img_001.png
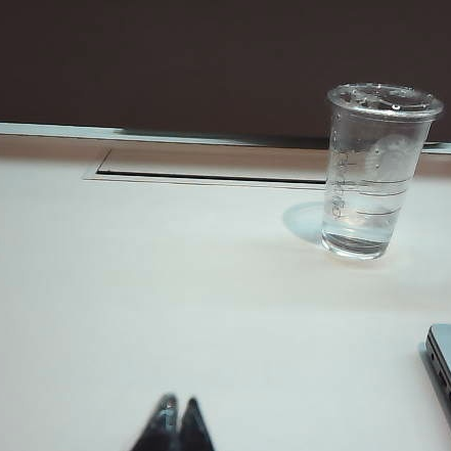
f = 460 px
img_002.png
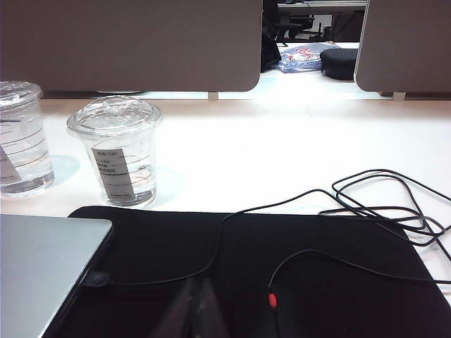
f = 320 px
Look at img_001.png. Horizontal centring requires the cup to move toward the left.
